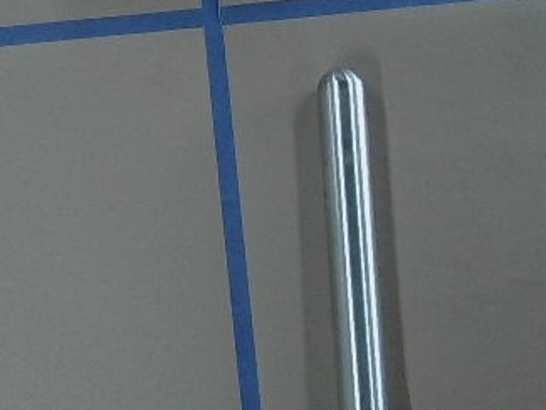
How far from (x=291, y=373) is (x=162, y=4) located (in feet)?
0.662

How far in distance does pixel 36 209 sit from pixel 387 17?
8.12 inches

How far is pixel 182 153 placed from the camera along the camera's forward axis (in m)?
0.401

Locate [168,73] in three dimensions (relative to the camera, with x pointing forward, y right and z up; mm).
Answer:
(401, -54, 68)

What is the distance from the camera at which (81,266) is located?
39.8cm

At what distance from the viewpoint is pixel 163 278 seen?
40.0 cm

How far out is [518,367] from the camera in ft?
1.343

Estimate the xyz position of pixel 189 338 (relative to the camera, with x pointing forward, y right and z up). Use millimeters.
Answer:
(400, -43, -69)

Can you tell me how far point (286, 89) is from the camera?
1.327ft

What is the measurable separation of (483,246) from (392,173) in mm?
60

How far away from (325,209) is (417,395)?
0.108 meters

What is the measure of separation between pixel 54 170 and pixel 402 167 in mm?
179

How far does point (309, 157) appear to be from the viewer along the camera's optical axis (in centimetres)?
40.5

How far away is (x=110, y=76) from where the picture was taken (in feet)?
1.311

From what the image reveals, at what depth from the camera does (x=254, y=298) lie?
15.85 inches

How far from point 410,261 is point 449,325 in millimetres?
39

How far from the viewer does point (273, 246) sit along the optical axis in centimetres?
40.3

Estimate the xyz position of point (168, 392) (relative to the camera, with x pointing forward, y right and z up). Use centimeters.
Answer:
(40.0, -5.4, -9.6)
